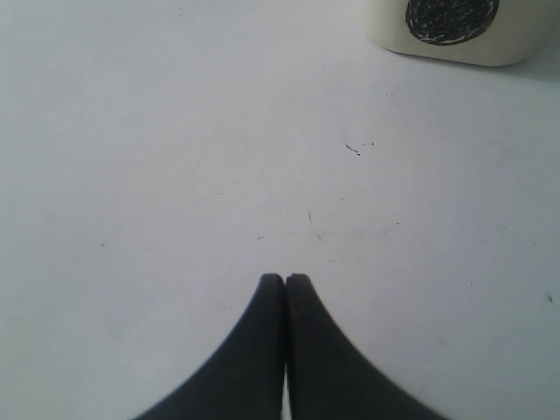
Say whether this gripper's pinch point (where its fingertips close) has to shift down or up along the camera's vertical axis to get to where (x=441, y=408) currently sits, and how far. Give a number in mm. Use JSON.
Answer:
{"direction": "down", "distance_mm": 66}

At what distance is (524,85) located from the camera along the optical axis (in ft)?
1.213

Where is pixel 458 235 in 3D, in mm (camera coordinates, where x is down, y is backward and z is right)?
(27, -262, 109)

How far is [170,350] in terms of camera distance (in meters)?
0.212

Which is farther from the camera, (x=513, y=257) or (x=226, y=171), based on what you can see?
(x=226, y=171)

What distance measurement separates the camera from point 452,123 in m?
0.334

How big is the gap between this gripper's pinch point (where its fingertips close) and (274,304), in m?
0.024

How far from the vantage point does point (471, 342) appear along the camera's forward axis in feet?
0.712

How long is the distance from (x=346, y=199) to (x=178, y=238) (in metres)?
0.109

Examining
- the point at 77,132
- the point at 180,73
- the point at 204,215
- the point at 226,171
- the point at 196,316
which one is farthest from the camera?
the point at 180,73

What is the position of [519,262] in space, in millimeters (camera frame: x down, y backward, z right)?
(41, -250, 138)

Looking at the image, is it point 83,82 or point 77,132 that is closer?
point 77,132

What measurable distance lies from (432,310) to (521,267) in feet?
0.207

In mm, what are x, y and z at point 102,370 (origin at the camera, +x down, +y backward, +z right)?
(85, -205, -83)

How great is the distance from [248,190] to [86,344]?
0.419 ft

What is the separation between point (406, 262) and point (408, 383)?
0.221ft

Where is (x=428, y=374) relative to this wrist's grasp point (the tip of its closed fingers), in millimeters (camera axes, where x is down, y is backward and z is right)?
(56, -87, 69)

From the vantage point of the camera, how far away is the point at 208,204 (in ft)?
0.905

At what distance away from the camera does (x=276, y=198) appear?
280 millimetres

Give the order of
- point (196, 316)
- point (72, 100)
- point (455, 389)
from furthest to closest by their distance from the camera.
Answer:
point (72, 100)
point (196, 316)
point (455, 389)

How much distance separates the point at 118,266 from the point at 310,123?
6.81 inches

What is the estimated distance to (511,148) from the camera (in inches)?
12.47

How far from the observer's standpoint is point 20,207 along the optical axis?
272 mm

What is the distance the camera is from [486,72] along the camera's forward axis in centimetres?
38.3

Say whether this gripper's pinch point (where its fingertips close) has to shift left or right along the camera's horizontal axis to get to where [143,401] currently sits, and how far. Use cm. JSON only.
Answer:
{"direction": "left", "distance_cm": 6.2}

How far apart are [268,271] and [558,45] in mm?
370

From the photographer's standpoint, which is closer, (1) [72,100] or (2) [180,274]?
(2) [180,274]
